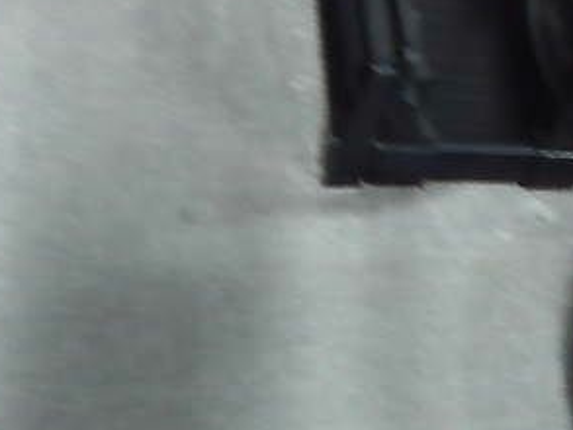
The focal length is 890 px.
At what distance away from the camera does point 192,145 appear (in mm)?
349

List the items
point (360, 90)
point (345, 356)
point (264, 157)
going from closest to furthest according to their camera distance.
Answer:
point (360, 90) → point (345, 356) → point (264, 157)

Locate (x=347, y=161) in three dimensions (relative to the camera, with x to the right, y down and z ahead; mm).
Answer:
(23, -21, 339)

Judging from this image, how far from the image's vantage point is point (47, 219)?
1.073 ft

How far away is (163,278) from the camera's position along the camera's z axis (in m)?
0.32

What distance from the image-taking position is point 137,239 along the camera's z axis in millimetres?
329

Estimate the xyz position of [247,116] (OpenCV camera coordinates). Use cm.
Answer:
(-1.5, -3.9, 35.9)

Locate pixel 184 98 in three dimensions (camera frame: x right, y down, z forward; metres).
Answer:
(-0.039, -0.045, 0.358)

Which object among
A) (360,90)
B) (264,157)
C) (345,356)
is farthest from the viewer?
(264,157)

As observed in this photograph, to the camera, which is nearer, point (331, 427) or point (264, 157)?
point (331, 427)

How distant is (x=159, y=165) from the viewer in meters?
0.34

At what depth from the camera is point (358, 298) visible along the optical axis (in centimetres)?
33.3

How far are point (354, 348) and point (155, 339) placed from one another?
0.07 m

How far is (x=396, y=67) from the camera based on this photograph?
0.29 m

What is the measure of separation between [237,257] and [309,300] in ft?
0.10

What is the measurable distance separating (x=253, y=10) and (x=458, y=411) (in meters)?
0.19

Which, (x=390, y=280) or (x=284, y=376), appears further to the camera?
(x=390, y=280)

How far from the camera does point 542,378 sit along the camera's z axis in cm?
33.1

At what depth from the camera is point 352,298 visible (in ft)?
1.09

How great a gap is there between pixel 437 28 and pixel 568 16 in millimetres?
79

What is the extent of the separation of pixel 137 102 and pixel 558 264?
7.05 inches

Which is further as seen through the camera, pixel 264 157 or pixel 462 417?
pixel 264 157

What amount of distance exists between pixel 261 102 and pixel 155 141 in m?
0.05
